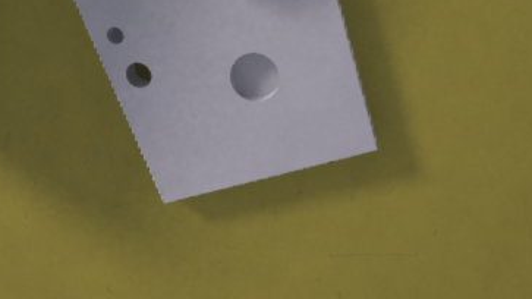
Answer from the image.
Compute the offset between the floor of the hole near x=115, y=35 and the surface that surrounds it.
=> 0.6 centimeters
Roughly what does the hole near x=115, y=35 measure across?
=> 0.7 centimeters
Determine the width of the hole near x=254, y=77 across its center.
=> 2.0 centimeters
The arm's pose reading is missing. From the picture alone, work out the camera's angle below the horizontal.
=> 66 deg
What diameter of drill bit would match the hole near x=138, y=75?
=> 1.1 centimeters
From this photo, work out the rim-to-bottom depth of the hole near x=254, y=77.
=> 0.6 centimeters
